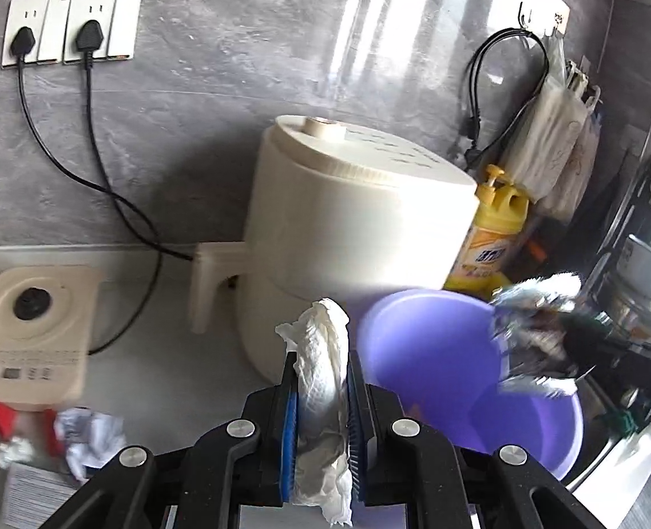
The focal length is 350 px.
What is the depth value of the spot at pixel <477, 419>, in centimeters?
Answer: 32 centimeters or so.
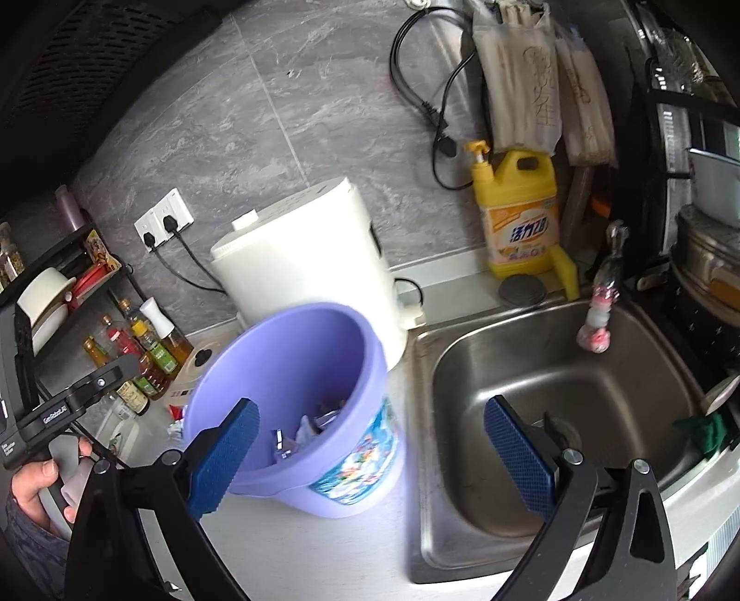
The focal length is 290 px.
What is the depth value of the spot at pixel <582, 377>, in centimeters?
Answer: 41 centimeters or so.
